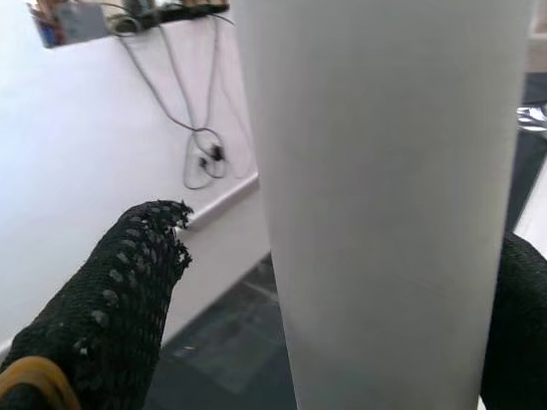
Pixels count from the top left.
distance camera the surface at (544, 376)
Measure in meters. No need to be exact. 0.06 m
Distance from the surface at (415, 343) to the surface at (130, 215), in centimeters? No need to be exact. 6 cm
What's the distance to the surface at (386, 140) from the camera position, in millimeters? 52 mm
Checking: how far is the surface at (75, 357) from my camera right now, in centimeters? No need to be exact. 6 cm
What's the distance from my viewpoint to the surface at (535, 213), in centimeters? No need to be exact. 35 cm
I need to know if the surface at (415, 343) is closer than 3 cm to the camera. no
